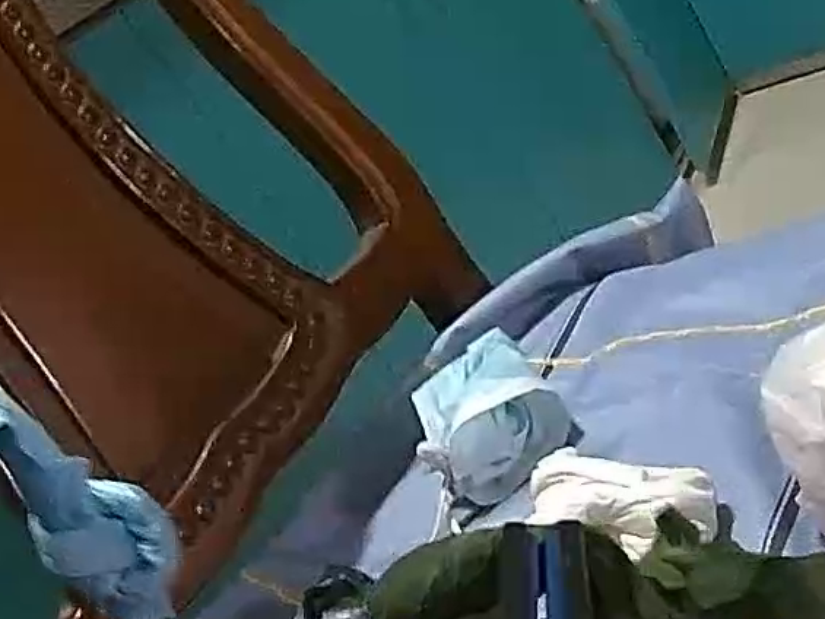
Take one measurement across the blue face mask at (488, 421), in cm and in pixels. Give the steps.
Real span ≈ 6.2 cm
Edges: (433, 467), (540, 379)
Apparent span = √((540 - 433)² + (467 - 379)²) = 139 px
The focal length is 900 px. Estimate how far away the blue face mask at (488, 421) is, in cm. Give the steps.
Depth = focal length · real span / apparent span = 900 · 6.2 / 139 = 40.1 cm
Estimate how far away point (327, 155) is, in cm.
50.4
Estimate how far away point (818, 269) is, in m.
0.411
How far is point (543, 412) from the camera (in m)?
0.406
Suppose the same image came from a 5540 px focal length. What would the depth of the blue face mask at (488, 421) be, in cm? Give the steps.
Depth = focal length · real span / apparent span = 5540 · 6.2 / 139 = 247.1 cm
